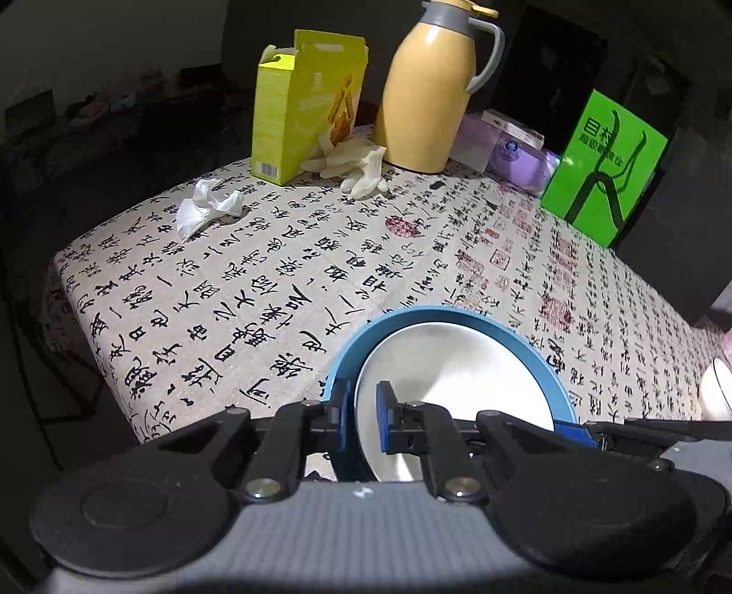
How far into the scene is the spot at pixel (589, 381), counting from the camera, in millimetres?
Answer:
about 299 millimetres
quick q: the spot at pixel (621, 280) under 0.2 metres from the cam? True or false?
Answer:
false
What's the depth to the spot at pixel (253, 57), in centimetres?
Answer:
about 218.8 centimetres
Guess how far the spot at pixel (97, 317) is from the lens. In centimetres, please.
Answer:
about 21.9 centimetres
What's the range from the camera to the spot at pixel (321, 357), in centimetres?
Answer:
about 25.2 centimetres
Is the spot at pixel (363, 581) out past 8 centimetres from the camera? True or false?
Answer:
false
